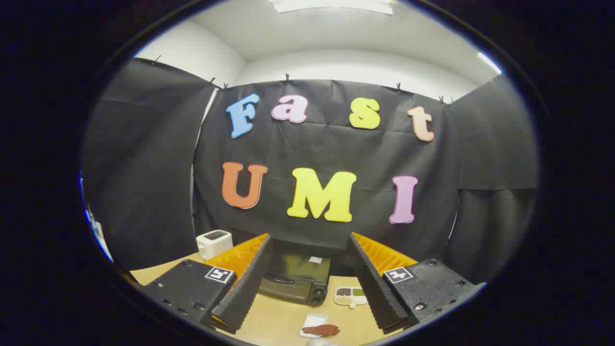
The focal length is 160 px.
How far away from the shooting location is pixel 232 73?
1130 millimetres

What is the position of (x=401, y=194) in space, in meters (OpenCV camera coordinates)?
(0.488, 0.121, 0.737)

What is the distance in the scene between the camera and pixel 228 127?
3.065 ft

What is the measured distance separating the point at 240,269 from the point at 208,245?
72.4 cm

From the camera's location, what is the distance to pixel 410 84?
0.839 m

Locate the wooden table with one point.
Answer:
(283,319)

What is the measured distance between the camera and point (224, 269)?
0.064 meters

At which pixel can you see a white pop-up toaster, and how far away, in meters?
(215, 242), 0.582 meters

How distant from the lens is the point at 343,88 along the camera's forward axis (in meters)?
0.871

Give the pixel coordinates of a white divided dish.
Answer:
(350, 296)

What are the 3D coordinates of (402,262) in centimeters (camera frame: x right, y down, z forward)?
(6.4, 7.0, 7.7)

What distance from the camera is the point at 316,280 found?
410mm

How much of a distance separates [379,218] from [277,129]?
833 millimetres

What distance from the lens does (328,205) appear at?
809 millimetres

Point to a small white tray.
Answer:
[313, 322]

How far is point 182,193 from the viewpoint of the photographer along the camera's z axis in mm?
737

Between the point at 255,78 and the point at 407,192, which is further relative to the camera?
the point at 255,78

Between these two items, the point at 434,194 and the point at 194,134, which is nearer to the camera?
the point at 434,194

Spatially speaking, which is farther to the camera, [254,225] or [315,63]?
[315,63]

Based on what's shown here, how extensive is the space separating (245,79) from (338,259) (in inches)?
74.86

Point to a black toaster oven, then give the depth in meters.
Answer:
(295, 278), 0.418 meters

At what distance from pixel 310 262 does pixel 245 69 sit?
2.060 meters
